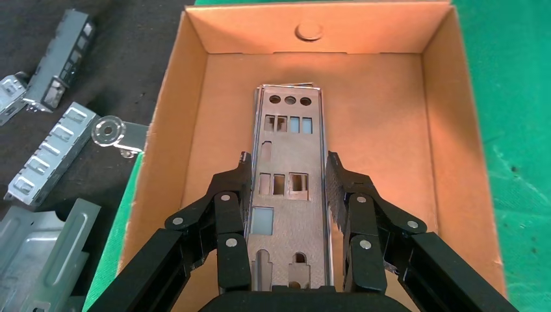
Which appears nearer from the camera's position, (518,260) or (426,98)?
(518,260)

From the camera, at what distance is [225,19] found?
20.9 cm

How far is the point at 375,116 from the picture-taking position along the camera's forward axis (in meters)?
0.218

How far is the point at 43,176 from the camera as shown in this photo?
30.5cm

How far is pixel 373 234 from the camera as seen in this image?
100 millimetres

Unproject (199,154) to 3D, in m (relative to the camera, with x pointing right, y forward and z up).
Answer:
(-0.061, 0.226, 0.004)

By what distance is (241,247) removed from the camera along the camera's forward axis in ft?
0.303

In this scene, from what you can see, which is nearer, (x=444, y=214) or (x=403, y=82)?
(x=444, y=214)

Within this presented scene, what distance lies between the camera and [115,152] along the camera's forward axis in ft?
1.051

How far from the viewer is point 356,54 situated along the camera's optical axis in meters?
0.234

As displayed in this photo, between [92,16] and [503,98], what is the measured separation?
0.495 meters

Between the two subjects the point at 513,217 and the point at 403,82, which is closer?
the point at 513,217

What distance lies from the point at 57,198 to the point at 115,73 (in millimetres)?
164

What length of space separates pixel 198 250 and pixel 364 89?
0.176m

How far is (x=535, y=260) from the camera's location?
16.7 cm

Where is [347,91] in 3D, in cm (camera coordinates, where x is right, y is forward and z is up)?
(5.8, 22.6, 5.5)

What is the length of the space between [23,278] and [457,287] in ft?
1.222
